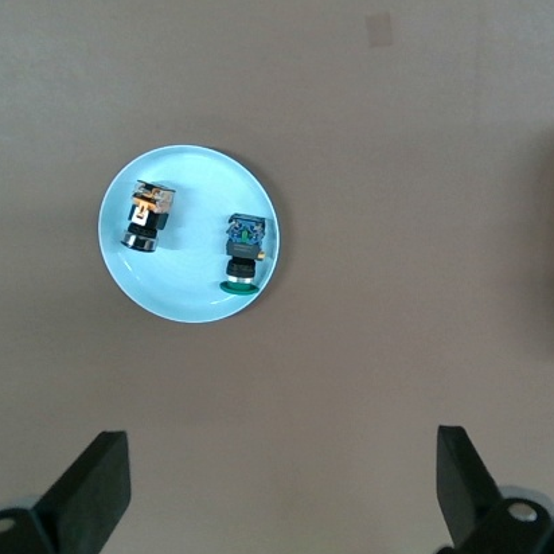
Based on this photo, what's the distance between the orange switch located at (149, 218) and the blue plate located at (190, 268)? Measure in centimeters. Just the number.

7.3

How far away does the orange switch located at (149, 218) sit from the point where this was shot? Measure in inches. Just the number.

19.7

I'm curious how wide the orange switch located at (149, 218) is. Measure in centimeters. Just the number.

3.5

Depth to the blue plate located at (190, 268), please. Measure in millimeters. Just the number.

546

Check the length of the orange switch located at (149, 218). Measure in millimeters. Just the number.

65

